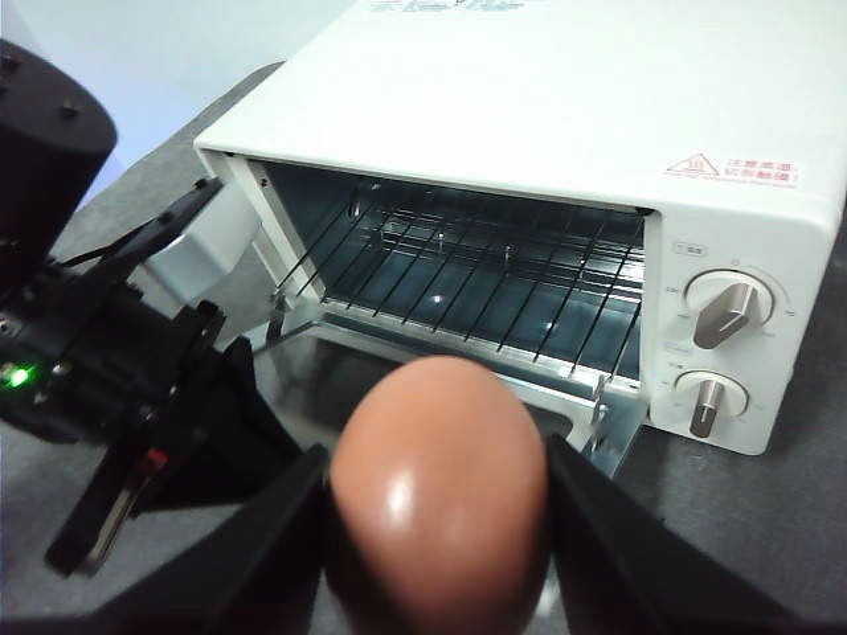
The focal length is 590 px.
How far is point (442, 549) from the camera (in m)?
0.091
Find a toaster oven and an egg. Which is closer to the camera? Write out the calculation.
Toaster oven: at (580, 197), depth ≈ 27.1 cm
Egg: at (440, 552), depth ≈ 9.1 cm
Comparison: 9.1 < 27.1
Answer: egg
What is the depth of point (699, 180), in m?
0.253
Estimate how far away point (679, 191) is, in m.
0.251
